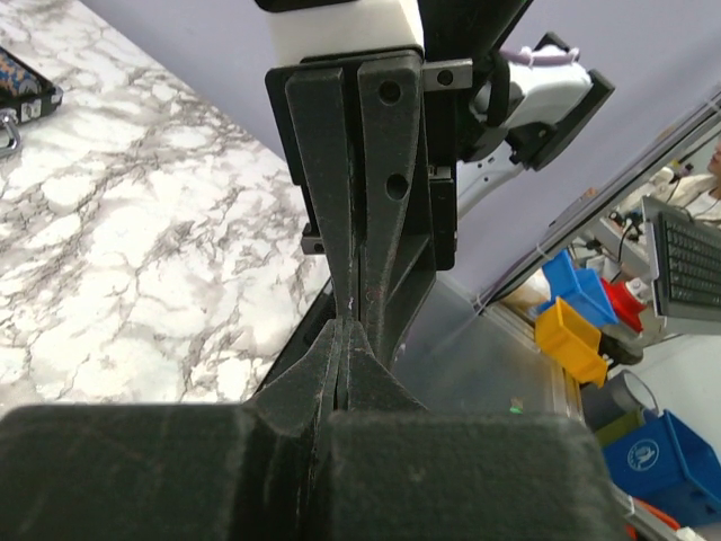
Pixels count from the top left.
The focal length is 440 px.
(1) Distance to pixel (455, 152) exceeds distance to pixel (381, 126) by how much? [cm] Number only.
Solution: 3.8
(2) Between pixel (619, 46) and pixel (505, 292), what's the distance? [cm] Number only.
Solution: 46.1
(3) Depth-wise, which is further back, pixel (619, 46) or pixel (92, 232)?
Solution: pixel (619, 46)
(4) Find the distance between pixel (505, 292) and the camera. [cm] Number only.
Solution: 90.1
